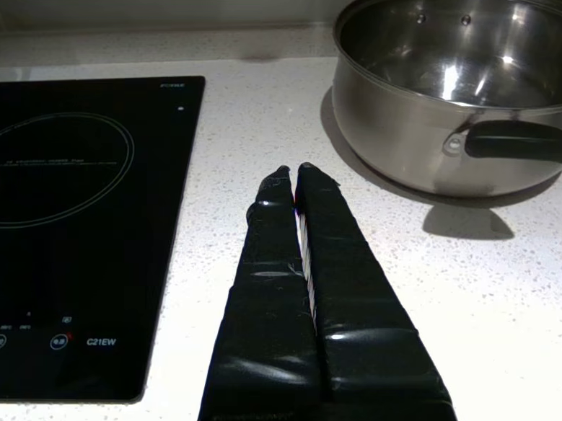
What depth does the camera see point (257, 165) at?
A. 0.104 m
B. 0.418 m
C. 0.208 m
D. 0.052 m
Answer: B.
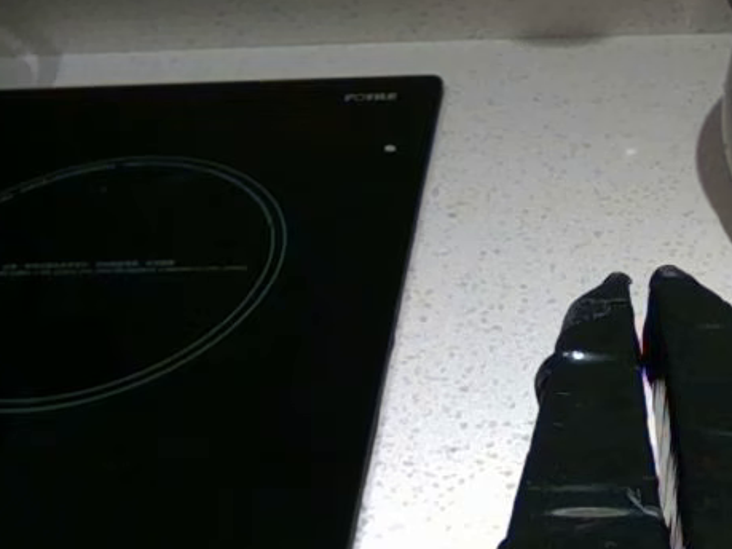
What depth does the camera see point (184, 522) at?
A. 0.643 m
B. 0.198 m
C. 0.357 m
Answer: C.
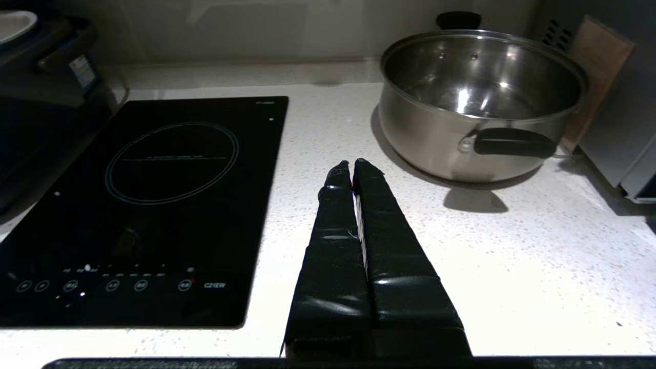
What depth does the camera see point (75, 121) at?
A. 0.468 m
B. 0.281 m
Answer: A.
